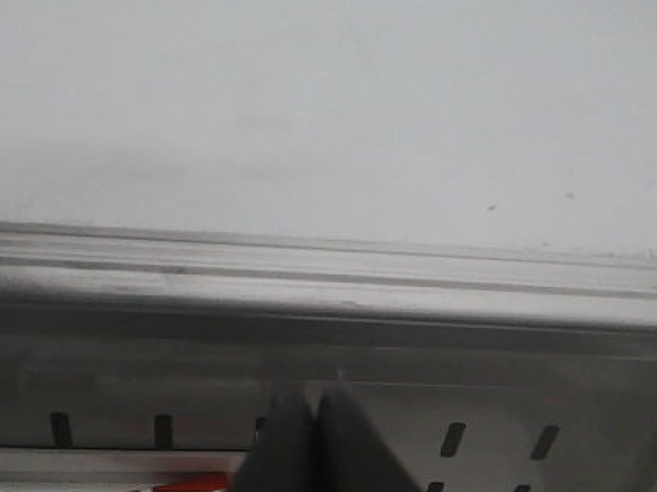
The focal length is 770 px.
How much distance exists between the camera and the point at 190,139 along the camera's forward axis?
7.92 inches

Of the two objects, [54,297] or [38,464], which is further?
[38,464]

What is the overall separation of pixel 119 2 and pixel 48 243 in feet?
0.218

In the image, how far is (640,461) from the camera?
1.074 ft

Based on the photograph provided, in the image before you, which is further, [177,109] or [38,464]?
[38,464]

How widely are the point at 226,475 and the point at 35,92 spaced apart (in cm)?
17.9

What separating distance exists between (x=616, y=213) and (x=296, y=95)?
0.092 m

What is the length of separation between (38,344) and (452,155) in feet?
0.520

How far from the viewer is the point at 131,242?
7.67 inches

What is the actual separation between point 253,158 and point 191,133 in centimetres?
1.7

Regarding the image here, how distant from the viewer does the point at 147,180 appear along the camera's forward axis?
0.650 ft

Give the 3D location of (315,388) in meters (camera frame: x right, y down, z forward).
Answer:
(-0.005, 0.054, 0.293)

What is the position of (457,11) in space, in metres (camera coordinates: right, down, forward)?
(0.036, -0.065, 0.215)

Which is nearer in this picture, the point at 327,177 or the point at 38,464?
the point at 327,177

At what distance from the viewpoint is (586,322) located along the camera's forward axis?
0.669ft

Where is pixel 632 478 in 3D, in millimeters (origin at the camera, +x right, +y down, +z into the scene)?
(130, 99, 336)

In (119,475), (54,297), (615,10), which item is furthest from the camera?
(119,475)

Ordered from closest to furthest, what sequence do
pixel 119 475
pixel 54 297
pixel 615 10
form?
pixel 54 297, pixel 615 10, pixel 119 475

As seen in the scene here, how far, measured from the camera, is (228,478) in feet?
1.023

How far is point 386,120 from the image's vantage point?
0.682 ft

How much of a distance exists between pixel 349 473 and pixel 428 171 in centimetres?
13.0

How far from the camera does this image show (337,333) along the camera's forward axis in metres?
0.210

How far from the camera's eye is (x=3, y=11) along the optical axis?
199 mm
